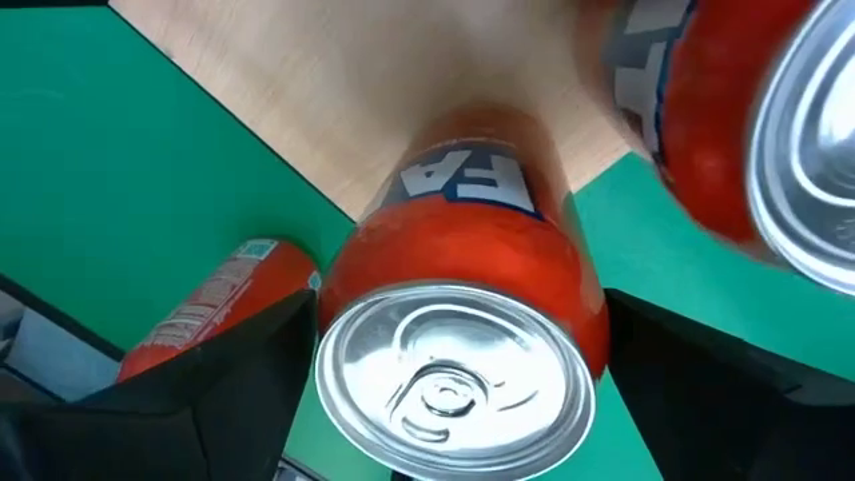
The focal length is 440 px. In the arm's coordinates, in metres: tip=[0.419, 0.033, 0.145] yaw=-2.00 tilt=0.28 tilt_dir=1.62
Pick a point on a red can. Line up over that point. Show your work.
Red can: pixel (454, 350)
Going straight down, the gripper lands at: (466, 311)
Offset right in the picture ≈ 0.002 m
Offset up in the picture ≈ 0.006 m (measured parallel to the ground, though from here the point appears below the landing spot)
Picture right, in the arm's axes = (cos(yaw), sin(yaw)) = (cos(-2.00), sin(-2.00)) = (-0.416, -0.909)
Picture up, in the arm's axes = (-sin(yaw), cos(yaw)) = (0.909, -0.416)
Move = offset right · picture right + offset up · picture up = 0.002 · (-0.416, -0.909) + 0.006 · (0.909, -0.416) = (0.005, -0.004) m
Target = tip + move = (0.419, 0.033) + (0.005, -0.004) = (0.424, 0.029) m
Length of the move = √(0.005² + (-0.004)²) = 0.006 m
Lined up to begin with (within 0.02 m)? 0.006 < 0.02, so yes
